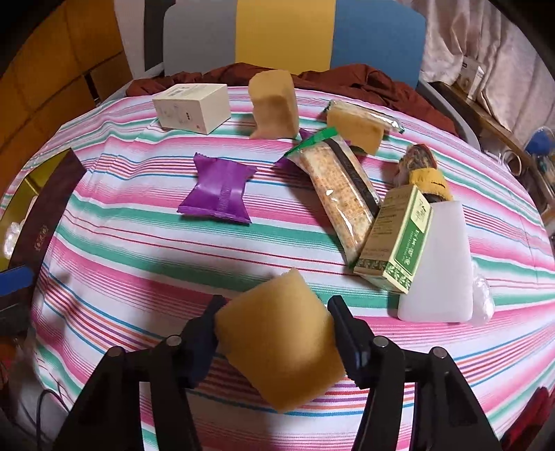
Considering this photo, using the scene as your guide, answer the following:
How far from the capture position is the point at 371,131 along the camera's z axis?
7.04 inches

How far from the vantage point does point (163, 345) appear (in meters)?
0.070

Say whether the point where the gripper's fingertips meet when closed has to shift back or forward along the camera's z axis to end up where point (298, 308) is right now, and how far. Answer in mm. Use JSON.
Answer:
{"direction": "back", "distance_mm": 33}

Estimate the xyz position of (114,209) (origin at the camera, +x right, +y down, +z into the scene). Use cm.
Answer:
(-17.3, -3.6, 17.8)

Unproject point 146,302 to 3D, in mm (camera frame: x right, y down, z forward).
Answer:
(-96, 44, 133)

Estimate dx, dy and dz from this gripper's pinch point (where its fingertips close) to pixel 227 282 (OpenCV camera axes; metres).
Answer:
(-0.035, -0.009, 0.015)

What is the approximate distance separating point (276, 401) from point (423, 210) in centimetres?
15.0

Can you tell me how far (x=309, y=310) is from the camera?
97mm

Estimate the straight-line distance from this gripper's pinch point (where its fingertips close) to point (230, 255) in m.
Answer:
0.051

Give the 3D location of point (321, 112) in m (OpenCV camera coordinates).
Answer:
(0.064, -0.187, 0.263)

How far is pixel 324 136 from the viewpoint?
6.51 inches

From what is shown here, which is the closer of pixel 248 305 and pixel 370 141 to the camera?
pixel 248 305

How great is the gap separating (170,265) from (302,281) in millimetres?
102

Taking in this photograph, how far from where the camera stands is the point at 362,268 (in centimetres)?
13.1

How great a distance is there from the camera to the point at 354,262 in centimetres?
14.9

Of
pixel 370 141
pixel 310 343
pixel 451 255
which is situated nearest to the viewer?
pixel 310 343

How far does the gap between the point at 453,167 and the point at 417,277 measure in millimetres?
245

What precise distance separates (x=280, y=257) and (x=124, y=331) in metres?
0.135

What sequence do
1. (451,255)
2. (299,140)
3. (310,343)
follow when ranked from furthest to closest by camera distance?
(299,140) → (451,255) → (310,343)

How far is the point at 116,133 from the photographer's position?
9.58 inches

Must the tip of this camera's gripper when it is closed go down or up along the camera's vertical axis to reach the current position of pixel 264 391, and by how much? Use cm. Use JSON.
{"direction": "down", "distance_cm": 3.6}

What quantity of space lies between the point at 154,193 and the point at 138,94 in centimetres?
45.6

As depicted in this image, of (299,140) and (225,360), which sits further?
(299,140)

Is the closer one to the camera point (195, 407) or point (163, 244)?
point (195, 407)

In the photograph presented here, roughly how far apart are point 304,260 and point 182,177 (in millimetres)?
145

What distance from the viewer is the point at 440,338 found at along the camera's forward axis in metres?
0.121

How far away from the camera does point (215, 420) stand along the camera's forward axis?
96mm
